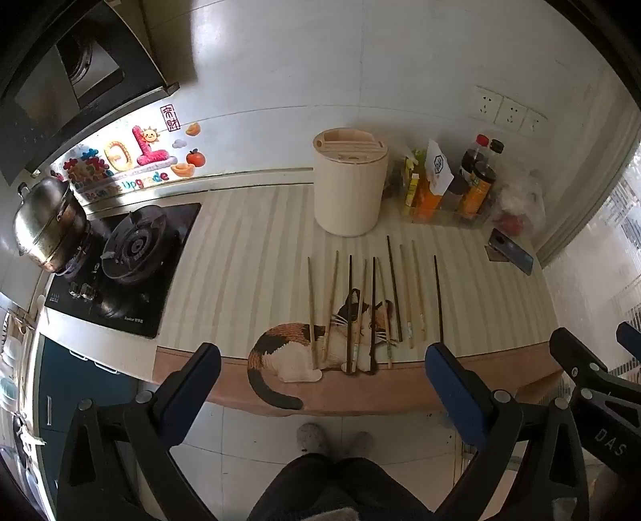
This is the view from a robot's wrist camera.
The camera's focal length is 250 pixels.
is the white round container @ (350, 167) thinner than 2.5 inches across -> No
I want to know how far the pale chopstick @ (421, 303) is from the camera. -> About 17.8 inches
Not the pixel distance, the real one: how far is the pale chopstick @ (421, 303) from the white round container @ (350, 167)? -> About 11.2 inches
